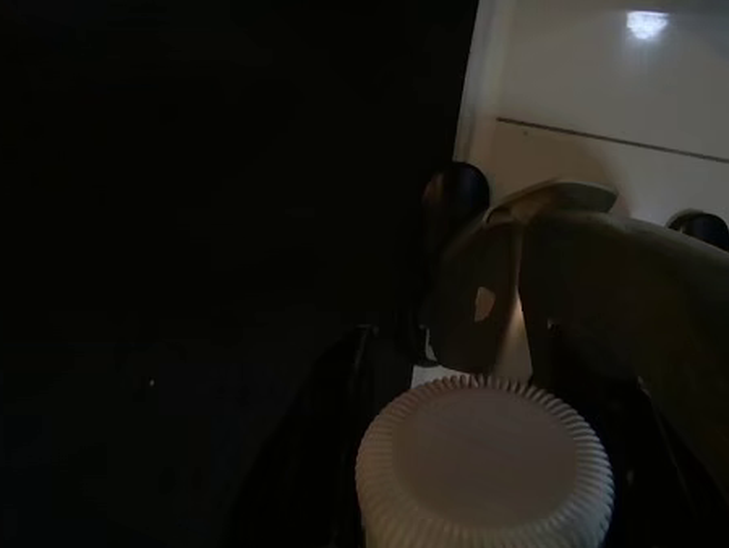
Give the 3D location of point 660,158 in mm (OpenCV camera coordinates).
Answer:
(278, -109, 595)

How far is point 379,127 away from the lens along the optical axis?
0.593 metres

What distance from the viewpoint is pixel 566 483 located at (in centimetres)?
6.8

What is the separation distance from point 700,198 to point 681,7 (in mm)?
175

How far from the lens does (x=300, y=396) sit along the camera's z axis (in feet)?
0.286

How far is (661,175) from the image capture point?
1.963 feet

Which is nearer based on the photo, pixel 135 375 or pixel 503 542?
pixel 503 542

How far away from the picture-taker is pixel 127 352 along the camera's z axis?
0.644m

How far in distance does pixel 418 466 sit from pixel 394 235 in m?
0.553

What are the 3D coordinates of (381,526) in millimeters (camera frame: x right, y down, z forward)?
(2, 26, 68)

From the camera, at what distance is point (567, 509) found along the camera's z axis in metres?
0.066

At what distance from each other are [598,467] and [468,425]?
0.050ft

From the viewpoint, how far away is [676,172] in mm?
598

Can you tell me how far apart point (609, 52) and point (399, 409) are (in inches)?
22.86

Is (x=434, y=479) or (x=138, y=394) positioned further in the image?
(x=138, y=394)

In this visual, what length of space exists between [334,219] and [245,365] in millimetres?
166

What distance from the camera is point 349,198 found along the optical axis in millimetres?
607

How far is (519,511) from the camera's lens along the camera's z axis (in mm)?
66

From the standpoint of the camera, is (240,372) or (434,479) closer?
(434,479)

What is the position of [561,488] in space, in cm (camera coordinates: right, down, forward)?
(2.1, 2.3, 6.8)
